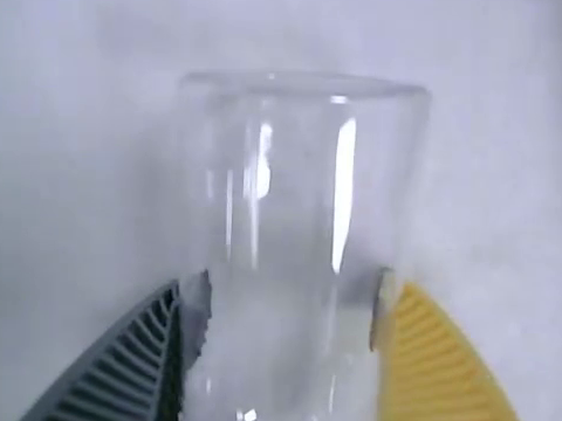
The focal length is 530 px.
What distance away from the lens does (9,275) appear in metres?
0.146

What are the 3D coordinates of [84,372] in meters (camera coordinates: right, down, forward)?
(-0.037, 0.031, 0.100)

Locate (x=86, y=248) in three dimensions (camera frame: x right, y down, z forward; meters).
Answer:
(-0.053, 0.010, 0.144)

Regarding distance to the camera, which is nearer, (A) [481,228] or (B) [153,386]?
(B) [153,386]

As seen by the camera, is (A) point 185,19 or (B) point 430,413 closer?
(B) point 430,413

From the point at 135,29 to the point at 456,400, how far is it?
0.109 m

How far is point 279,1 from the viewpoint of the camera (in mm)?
126

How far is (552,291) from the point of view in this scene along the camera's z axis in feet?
0.449

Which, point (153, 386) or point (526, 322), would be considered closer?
point (153, 386)

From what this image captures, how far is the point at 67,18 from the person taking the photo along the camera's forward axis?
0.130m

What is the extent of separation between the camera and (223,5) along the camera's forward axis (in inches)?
5.01

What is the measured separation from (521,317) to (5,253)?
139mm

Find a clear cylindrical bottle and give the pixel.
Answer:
(300, 160)

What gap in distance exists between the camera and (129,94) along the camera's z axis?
134 millimetres

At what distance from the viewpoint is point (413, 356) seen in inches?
4.33

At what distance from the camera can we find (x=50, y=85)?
0.134 m

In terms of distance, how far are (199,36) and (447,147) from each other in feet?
0.219

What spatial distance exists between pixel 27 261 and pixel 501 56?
0.133 m
